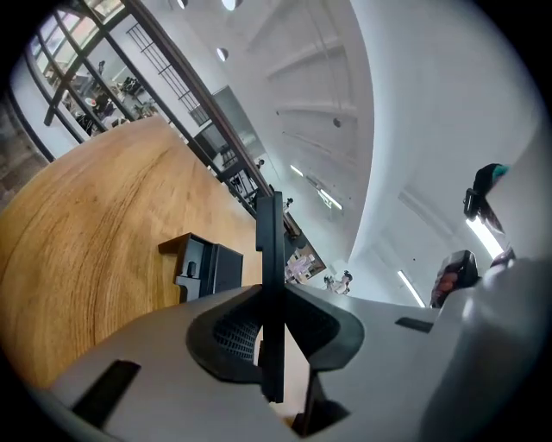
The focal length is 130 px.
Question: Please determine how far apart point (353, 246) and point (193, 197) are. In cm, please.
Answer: Estimated: 340.2 centimetres.

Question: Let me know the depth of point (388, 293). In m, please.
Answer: 3.224 metres or so.

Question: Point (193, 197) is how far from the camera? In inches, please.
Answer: Looks like 14.4 inches.

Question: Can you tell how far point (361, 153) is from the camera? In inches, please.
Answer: Maybe 48.2 inches.

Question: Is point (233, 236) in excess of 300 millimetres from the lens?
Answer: yes

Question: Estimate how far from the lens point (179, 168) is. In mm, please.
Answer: I'd estimate 352 millimetres.

